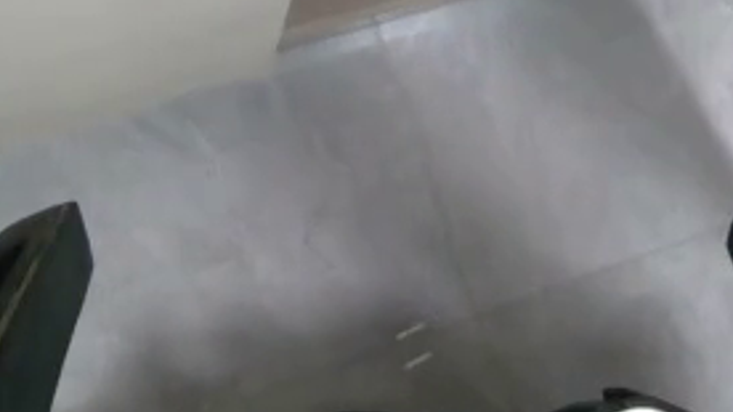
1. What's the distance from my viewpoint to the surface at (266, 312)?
around 68.9cm
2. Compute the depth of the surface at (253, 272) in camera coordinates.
around 69.2cm
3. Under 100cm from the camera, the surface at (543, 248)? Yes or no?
yes
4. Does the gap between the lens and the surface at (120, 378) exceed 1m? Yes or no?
no
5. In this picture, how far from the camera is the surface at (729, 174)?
around 79.5cm
